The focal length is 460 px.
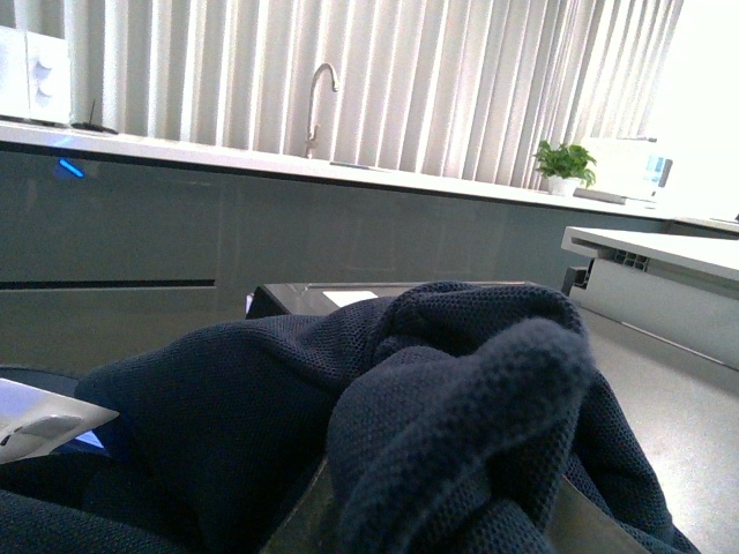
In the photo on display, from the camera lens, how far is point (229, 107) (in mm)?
1806

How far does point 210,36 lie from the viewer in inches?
66.42

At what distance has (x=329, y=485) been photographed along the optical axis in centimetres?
6.8

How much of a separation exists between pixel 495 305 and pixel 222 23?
1.942m

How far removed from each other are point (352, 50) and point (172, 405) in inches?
85.57

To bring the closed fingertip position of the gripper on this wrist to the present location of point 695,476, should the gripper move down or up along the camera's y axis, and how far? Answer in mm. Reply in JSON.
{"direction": "down", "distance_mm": 114}

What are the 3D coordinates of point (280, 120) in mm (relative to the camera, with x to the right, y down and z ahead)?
(-375, -673, 1906)

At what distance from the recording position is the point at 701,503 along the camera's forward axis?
11.43 inches

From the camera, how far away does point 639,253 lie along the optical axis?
699 millimetres

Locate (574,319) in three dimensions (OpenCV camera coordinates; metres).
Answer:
(0.033, 0.006, 0.073)

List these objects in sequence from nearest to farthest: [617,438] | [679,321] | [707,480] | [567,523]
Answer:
[567,523] < [617,438] < [707,480] < [679,321]

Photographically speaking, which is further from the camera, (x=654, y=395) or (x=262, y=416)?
(x=654, y=395)

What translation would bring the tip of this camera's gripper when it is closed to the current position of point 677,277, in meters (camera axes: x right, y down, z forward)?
(0.436, -0.029, 0.559)

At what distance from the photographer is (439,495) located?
5.7cm

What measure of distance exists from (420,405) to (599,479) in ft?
0.176

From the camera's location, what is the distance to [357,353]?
91mm

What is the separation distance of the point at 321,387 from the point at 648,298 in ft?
2.437

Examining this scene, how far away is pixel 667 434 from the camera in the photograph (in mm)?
376

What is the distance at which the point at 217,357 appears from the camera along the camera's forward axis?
97mm

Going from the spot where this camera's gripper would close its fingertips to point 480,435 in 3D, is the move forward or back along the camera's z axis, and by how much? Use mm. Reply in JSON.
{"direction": "back", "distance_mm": 42}

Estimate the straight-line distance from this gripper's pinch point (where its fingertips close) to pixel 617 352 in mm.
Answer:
549

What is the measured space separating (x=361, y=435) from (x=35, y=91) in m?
1.753

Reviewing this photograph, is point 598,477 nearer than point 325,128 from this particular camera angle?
Yes

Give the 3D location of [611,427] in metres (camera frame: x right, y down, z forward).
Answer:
(0.048, 0.029, 0.090)

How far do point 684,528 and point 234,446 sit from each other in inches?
11.58

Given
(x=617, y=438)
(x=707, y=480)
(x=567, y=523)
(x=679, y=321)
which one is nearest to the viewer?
(x=567, y=523)

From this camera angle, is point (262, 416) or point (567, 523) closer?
point (567, 523)
